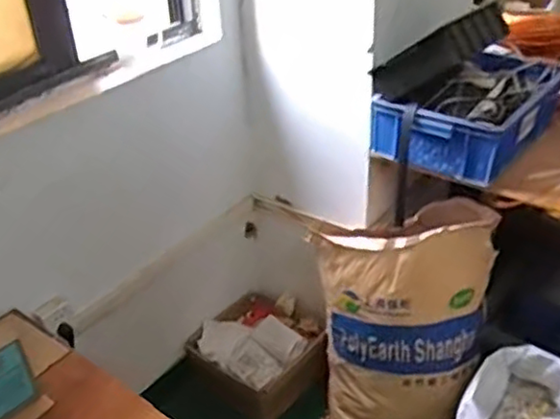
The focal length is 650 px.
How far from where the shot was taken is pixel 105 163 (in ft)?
5.136

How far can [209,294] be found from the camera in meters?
1.937

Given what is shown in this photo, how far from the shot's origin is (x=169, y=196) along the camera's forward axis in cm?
178.2

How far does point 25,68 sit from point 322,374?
3.781ft

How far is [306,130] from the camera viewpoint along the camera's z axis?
194.0 centimetres

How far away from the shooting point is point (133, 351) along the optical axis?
1736mm

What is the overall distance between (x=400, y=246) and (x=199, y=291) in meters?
0.651

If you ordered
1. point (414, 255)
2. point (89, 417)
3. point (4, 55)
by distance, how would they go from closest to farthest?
point (89, 417)
point (4, 55)
point (414, 255)

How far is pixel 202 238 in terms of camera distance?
1832 mm

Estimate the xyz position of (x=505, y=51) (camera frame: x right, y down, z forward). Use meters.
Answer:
(0.598, -0.421, 1.876)

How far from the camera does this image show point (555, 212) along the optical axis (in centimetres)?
140.9

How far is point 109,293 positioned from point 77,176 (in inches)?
11.97

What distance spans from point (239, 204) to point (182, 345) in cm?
45.4

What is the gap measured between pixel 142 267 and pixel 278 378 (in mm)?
502

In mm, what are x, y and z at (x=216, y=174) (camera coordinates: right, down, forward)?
(-183, -100, 1868)

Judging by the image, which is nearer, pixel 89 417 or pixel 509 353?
pixel 89 417

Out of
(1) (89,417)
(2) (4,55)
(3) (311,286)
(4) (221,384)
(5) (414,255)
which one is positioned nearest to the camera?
(1) (89,417)

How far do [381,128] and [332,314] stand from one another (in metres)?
0.464

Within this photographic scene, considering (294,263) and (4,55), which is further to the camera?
(294,263)

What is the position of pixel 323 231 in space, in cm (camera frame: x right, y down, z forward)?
(10.2, 5.5, 161.2)

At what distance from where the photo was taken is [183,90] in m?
1.686

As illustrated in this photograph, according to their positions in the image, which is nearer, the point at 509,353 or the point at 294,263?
the point at 509,353

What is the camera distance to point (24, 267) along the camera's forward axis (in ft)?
4.494
